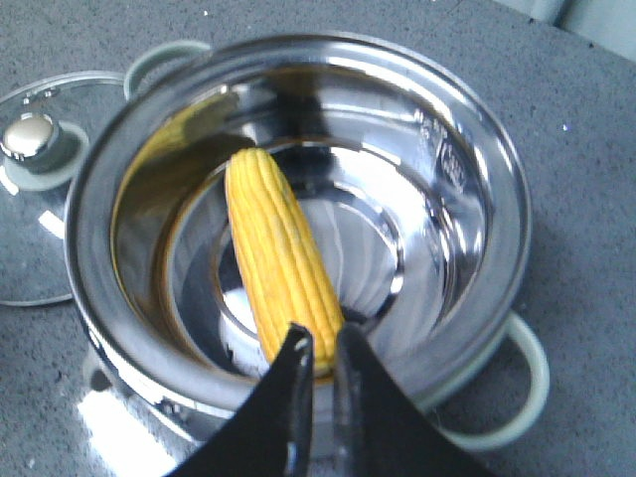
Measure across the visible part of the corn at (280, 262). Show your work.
Physical span ≈ 4.3 cm
Edges: (240, 274), (318, 251)
Span in pixels = √((318 − 240)² + (274 − 251)²) = 81 px
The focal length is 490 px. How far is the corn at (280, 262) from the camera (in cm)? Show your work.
Depth = focal length × physical span ÷ span in pixels = 490 × 4.3 ÷ 81 = 26.0 cm
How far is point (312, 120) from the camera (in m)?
0.333
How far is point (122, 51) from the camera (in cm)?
49.5
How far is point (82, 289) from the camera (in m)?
0.233
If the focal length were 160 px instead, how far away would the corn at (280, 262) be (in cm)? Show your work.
Depth = focal length × physical span ÷ span in pixels = 160 × 4.3 ÷ 81 = 8.5 cm
